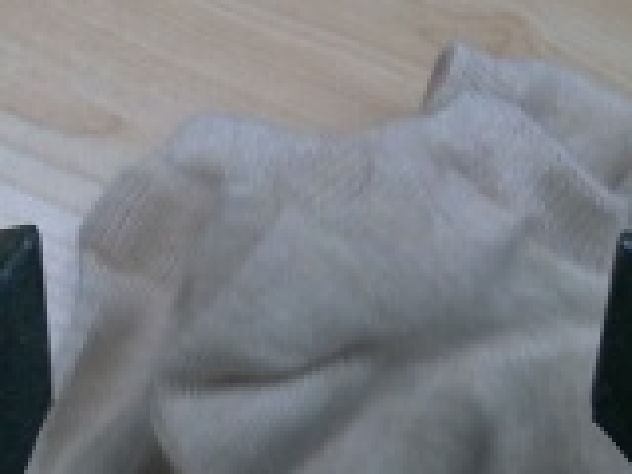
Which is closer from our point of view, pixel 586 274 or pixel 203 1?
pixel 586 274

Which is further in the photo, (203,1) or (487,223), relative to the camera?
(203,1)

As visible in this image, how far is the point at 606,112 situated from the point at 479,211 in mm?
37

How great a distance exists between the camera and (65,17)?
17.8 centimetres

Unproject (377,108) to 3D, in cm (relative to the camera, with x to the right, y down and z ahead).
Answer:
(1.2, -2.7, 18.1)

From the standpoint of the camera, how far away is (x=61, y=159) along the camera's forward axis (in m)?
0.159

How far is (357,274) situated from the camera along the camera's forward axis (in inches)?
4.41

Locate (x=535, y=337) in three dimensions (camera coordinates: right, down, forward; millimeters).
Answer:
(31, 14, 124)

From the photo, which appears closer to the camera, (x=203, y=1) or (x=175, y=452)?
(x=175, y=452)

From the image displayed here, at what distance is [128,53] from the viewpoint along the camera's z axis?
0.176 m

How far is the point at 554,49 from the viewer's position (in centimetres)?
20.1

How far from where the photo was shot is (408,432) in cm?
11.5

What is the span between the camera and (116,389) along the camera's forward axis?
129 mm

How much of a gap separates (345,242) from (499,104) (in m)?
0.031

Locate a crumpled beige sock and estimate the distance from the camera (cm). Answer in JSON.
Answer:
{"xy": [408, 381], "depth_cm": 11.8}

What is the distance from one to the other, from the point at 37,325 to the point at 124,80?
0.088 meters

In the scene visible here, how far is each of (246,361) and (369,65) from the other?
9.7 cm

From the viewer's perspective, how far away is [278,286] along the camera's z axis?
0.109 meters
